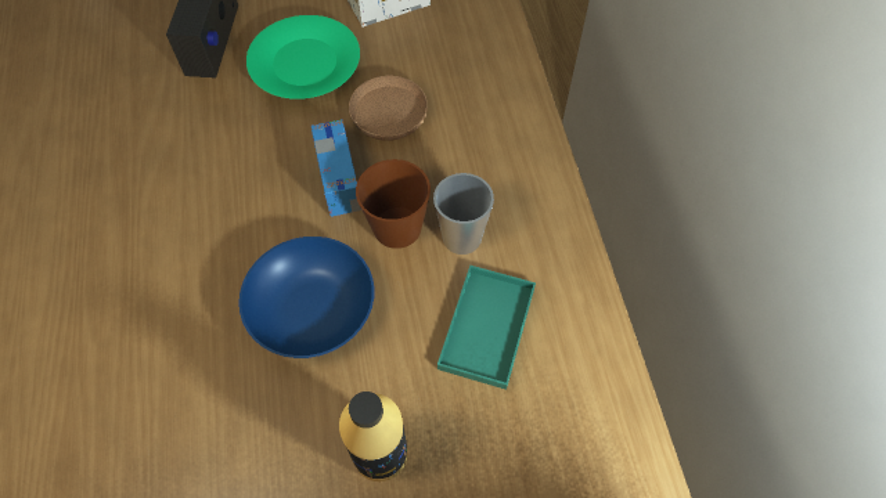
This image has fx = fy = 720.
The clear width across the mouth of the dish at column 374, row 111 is 0.106 metres.
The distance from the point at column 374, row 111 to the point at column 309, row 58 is 0.141 metres.
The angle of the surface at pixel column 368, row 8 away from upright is 0°.
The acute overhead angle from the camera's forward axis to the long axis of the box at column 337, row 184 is 14°.
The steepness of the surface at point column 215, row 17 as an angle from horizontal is 88°.
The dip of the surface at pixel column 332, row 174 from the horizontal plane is 0°.
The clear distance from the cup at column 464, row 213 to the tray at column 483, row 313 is 0.022 metres.
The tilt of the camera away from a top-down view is 29°.
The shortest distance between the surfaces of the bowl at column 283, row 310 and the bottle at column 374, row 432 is 0.087 metres.
